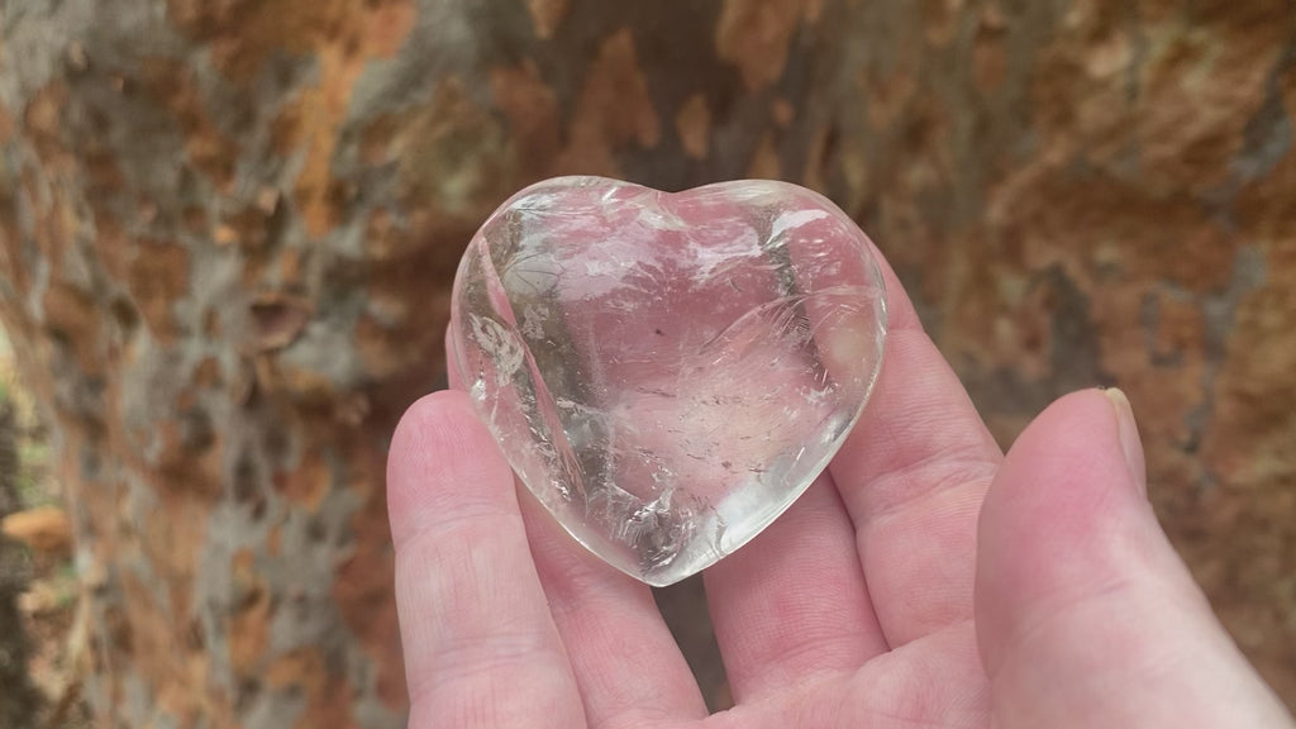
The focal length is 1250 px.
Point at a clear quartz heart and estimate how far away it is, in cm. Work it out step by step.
Pixel: (667, 356)
Endpoints: (453, 360), (881, 352)
Size in pixels = sqrt((881 - 453)^2 + (360 - 352)^2) = 428 px
True size ≈ 4.9 cm
Depth = focal length * true size / size in pixels = 1250 * 4.9 / 428 = 14.3 cm
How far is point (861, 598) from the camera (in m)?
0.141
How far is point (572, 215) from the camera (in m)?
0.143
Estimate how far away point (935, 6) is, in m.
0.168
